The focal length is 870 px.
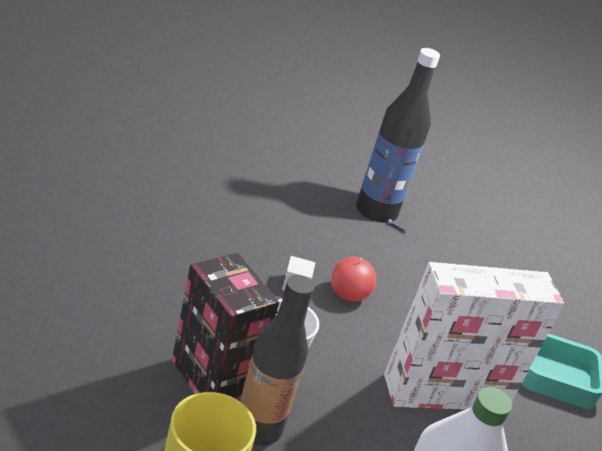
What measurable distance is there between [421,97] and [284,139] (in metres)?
0.347

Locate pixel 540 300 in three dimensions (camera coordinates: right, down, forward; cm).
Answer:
(29.2, 9.1, 104.6)

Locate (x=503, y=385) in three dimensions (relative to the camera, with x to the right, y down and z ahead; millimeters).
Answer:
(266, 211, 1134)

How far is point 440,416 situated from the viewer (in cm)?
113.5

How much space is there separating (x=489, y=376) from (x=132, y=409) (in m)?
0.453

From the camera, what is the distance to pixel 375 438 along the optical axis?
108.1 cm

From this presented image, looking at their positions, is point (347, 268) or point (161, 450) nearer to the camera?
point (161, 450)

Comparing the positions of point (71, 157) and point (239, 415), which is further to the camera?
point (71, 157)

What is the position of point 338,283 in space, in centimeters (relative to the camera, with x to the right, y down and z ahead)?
(5.4, 8.4, 125.3)

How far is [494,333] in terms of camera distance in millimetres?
1069

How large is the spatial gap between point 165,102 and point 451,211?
22.25 inches

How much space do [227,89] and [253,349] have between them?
812mm

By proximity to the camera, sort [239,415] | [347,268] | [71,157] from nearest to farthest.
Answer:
[239,415] → [347,268] → [71,157]

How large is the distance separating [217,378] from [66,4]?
1.129 m

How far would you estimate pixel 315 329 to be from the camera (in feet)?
3.538

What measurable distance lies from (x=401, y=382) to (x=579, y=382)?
30.8 centimetres

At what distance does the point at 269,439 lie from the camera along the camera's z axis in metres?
1.030

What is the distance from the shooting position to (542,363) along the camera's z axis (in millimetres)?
1260

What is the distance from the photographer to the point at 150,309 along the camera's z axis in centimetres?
117.7

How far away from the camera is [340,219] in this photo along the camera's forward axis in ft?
4.743

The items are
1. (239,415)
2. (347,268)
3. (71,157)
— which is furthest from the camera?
(71,157)

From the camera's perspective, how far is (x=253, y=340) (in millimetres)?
1015
